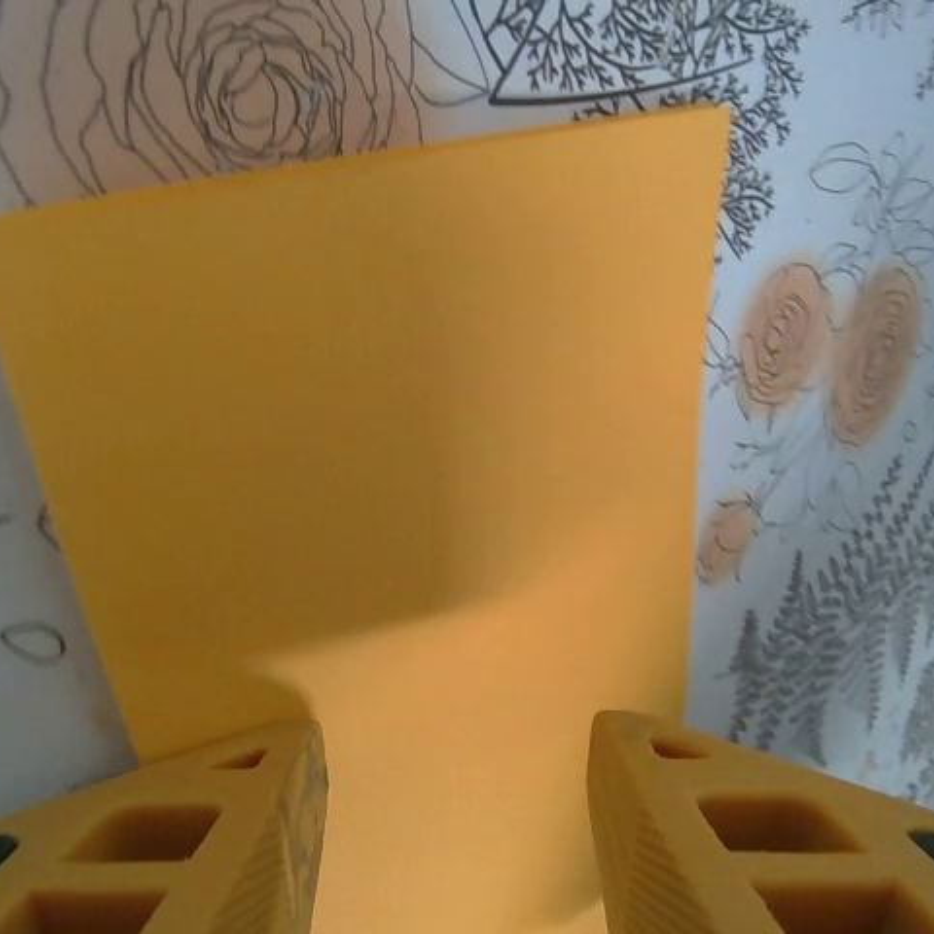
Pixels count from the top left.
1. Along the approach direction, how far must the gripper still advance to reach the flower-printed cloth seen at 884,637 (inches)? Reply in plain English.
For the fingertips to be even with the flower-printed cloth seen at 884,637, the arm must advance 4.5 inches.
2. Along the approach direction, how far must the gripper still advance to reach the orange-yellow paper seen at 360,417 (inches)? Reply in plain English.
For the fingertips to be even with the orange-yellow paper seen at 360,417, the arm must advance 0.4 inches.
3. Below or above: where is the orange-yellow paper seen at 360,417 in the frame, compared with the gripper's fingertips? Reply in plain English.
The orange-yellow paper seen at 360,417 appears above the gripper's fingertips in the frame.
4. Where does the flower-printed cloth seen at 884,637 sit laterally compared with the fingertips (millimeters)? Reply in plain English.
Compared with the fingertips, the flower-printed cloth seen at 884,637 sits off to the side by 128 millimeters to the right.
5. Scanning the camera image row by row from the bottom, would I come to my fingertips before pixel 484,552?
Yes.
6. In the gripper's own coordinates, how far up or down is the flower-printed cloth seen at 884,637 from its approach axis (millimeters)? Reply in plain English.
In the tool frame, the vertical correction needed to align with the flower-printed cloth seen at 884,637 is 70 millimeters down.
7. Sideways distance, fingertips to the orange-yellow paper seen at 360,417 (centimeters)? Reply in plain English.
Measured sideways from the fingers, the position of the orange-yellow paper seen at 360,417 is 1.1 centimeters to the left.
